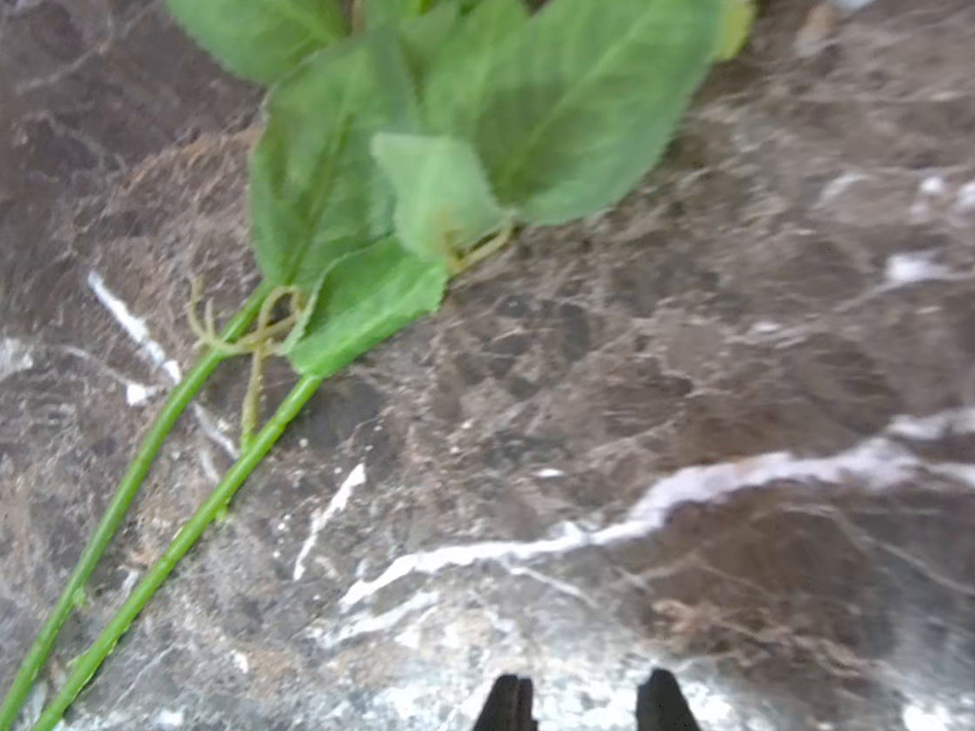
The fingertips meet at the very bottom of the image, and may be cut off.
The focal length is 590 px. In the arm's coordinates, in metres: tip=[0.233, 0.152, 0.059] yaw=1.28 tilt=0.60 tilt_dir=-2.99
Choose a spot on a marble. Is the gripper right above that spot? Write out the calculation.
Marble: at (751, 442)
Going straight down, the gripper lands at: (635, 611)
Offset right in the image ≈ 0.027 m
Offset up in the image ≈ 0.038 m
Image right, in the arm's axes = (cos(yaw), sin(yaw)) = (cos(1.28), sin(1.28)) = (0.287, 0.958)
Image up, in the arm's axes = (-sin(yaw), cos(yaw)) = (-0.958, 0.287)
Move = offset right * image right + offset up * image up = 0.027 * (0.287, 0.958) + 0.038 * (-0.958, 0.287) = (-0.029, 0.037) m
New position = tip + move = (0.233, 0.152) + (-0.029, 0.037) = (0.204, 0.189) m
Distance to move = sqrt((-0.029)^2 + 0.037^2) = 0.047 m
Lined up (within 0.02 m)? 0.047 >= 0.02, so no
